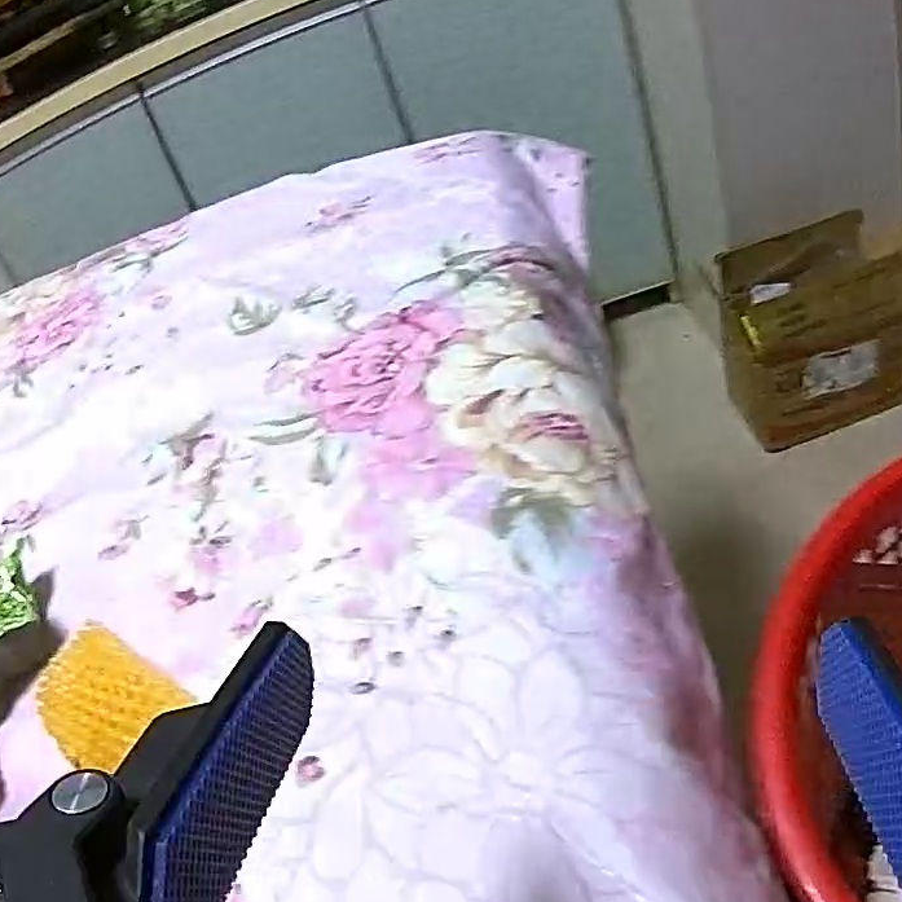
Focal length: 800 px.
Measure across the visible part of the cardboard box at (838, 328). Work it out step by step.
Actual size ≈ 29.8 cm
Opposite edges: (804, 228), (868, 416)
Apparent size = sqrt((868 - 804)^2 + (416 - 228)^2) = 199 px
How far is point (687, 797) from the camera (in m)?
0.18
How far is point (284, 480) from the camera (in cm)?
28.0
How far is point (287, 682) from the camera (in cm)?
10.5
